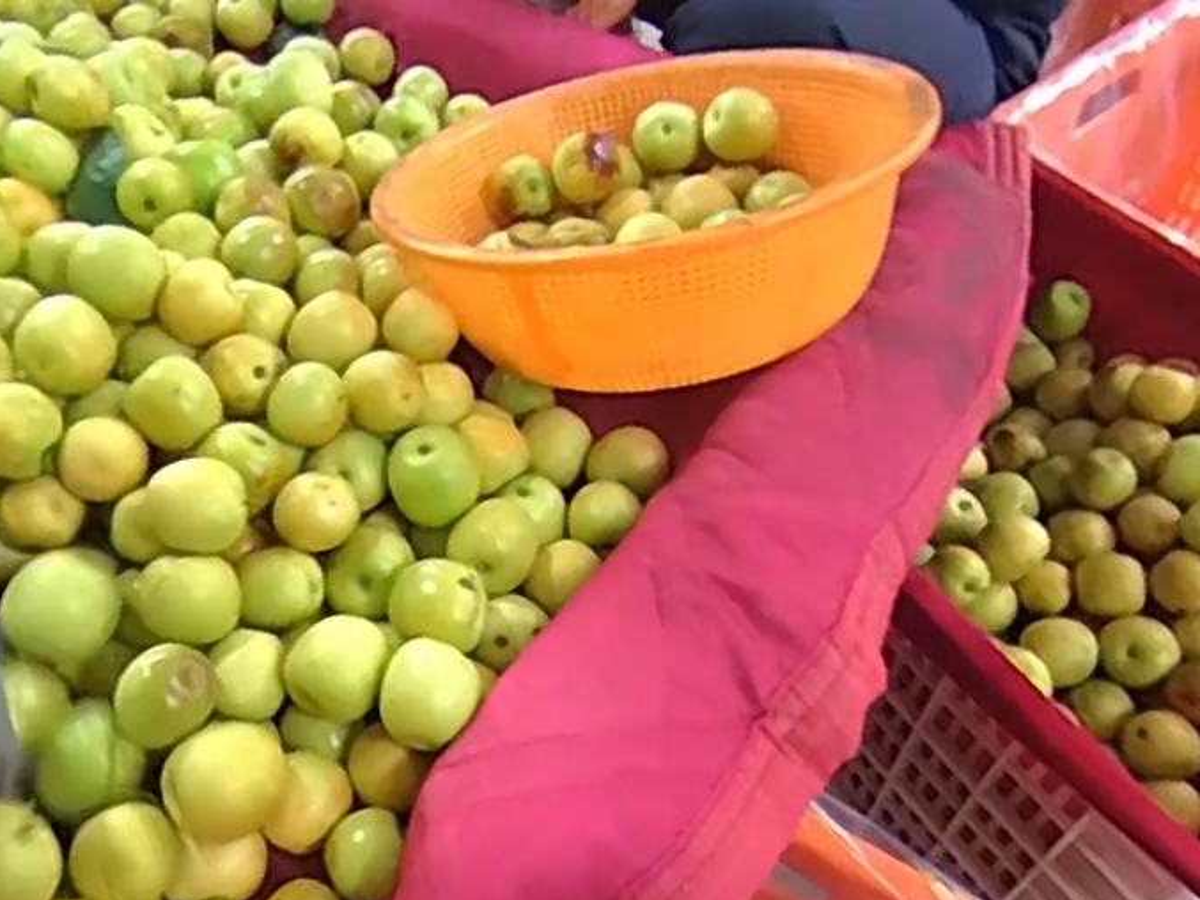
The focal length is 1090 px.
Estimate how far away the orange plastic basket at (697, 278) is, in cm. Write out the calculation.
Opposite edges: (379, 231), (939, 109)
Physical span ≈ 29.1 cm
Apparent span = sqrt((939 - 379)^2 + (231 - 109)^2) = 573 px
Distance = focal length * physical span / apparent span = 1090 * 29.1 / 573 = 55.4 cm
